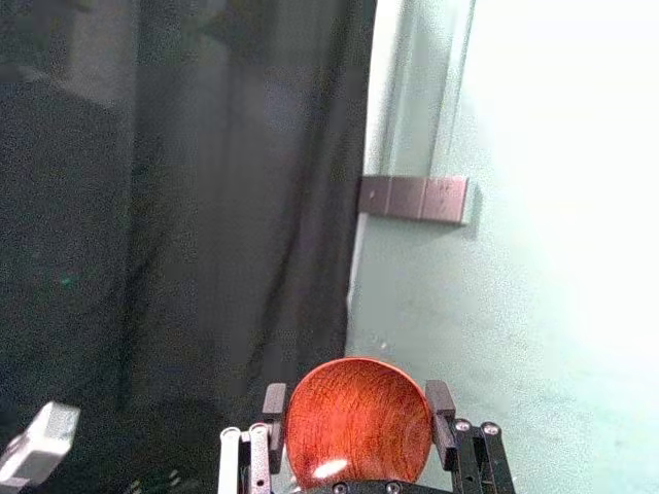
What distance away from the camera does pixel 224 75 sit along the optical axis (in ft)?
2.55

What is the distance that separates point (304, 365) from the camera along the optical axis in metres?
0.98

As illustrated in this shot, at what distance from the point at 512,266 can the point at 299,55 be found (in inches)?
23.48

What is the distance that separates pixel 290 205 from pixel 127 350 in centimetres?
44.4

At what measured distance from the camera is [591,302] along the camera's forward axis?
64.0 cm

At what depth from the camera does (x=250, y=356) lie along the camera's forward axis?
93.2cm

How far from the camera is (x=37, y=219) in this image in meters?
0.67

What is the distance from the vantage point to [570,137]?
667mm

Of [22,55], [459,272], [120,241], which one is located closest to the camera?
[22,55]

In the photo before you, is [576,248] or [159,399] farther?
[159,399]

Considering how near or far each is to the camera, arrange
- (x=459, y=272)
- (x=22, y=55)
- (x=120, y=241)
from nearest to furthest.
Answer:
(x=22, y=55) → (x=120, y=241) → (x=459, y=272)

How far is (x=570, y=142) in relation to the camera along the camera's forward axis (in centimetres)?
66.7

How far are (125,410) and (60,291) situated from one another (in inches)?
10.65

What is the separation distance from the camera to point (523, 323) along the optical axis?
71.1cm

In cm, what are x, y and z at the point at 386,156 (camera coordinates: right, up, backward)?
(13.2, 20.9, -92.9)

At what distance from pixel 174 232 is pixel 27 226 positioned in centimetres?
23.5

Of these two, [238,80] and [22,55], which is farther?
[238,80]

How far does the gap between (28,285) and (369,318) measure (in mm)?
671

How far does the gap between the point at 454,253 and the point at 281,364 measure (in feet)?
1.57

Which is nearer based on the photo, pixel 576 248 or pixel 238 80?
pixel 576 248

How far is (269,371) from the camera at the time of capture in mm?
958

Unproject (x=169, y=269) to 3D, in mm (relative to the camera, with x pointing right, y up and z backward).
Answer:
(-316, -42, -802)

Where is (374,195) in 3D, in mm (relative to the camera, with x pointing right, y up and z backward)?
(102, 119, -912)
